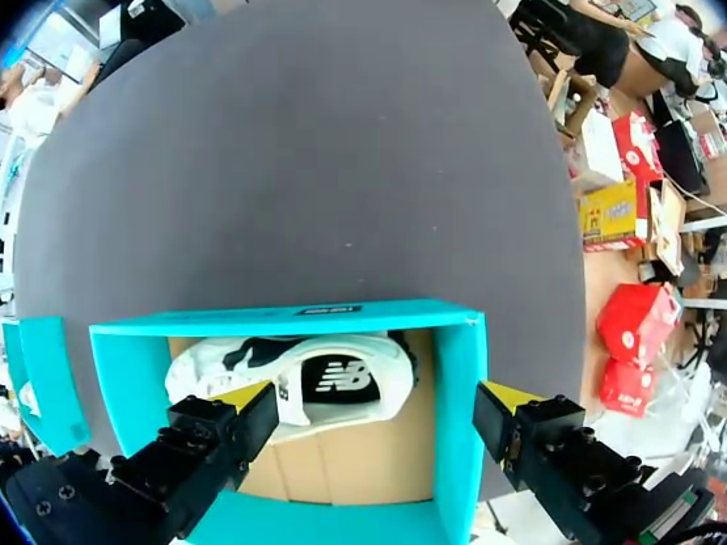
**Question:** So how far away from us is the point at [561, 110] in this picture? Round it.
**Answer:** approx. 32 inches

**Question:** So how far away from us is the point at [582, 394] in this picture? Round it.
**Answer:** approx. 39 inches

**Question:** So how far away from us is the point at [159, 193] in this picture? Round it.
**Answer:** approx. 13 inches

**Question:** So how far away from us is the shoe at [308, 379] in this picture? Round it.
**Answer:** approx. 10 inches

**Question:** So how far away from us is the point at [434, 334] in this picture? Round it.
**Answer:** approx. 12 inches

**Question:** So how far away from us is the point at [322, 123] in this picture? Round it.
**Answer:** approx. 13 inches

